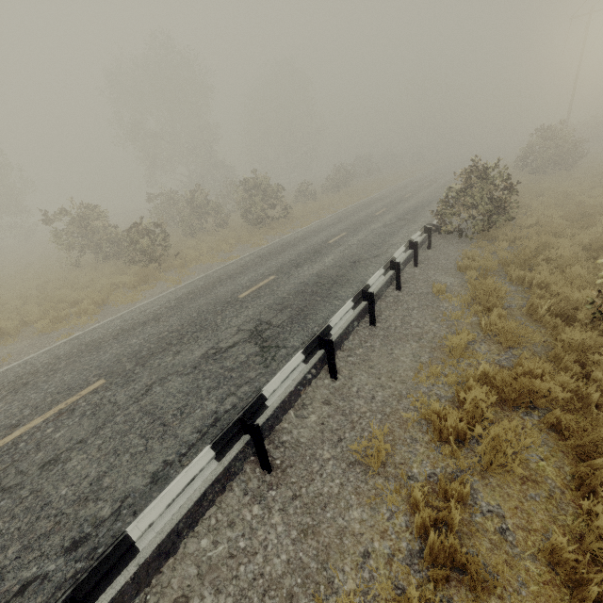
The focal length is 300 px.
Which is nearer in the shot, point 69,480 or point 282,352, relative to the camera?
point 69,480

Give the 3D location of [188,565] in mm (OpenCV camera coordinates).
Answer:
(-1196, 2808, 3203)

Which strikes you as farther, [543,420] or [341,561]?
[543,420]

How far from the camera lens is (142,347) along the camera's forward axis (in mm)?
7230

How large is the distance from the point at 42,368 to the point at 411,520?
8288 mm

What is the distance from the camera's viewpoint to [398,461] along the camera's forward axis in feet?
12.9

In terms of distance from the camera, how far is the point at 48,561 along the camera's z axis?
3275mm

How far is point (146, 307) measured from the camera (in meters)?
9.84

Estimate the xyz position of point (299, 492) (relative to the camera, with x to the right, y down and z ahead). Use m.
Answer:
(-0.03, 2.38, 3.76)

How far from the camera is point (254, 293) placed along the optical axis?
9273mm

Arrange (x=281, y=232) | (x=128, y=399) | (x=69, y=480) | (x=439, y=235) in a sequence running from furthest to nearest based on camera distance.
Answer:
(x=281, y=232)
(x=439, y=235)
(x=128, y=399)
(x=69, y=480)

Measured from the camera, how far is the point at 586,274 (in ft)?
23.7

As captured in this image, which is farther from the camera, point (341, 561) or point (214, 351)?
point (214, 351)

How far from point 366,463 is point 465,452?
129 centimetres

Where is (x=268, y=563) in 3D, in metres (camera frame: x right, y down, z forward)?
(-0.35, 2.72, 3.13)

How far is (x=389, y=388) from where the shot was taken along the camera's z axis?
16.9 feet

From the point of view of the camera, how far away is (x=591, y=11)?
27.1 meters

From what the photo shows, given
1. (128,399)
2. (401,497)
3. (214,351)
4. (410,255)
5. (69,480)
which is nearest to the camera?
(401,497)

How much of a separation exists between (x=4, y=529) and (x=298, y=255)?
410 inches

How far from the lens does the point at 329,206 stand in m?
25.0

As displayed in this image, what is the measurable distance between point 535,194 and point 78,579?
71.1 feet

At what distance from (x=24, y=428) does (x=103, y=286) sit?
1009cm
